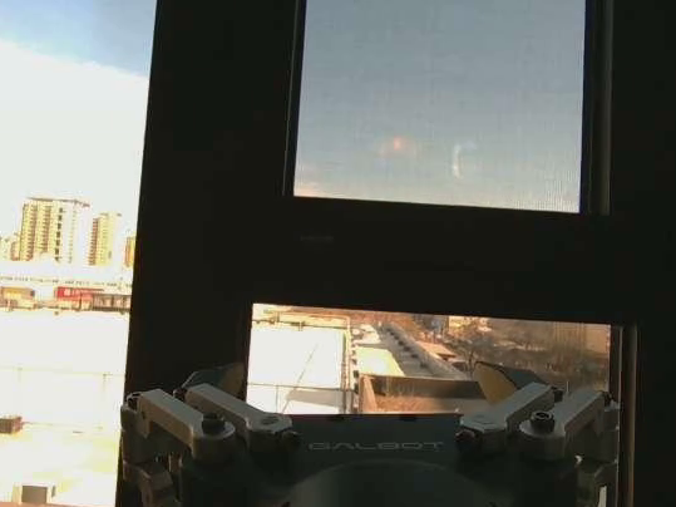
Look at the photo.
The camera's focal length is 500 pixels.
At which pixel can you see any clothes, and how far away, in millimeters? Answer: The camera can't see the clothes from here.
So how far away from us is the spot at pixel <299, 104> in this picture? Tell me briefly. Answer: Its depth is about 304 millimeters.
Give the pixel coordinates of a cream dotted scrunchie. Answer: This image doesn't seem to have a cream dotted scrunchie in it.
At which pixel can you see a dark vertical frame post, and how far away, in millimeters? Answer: <202, 201>, 311 millimeters
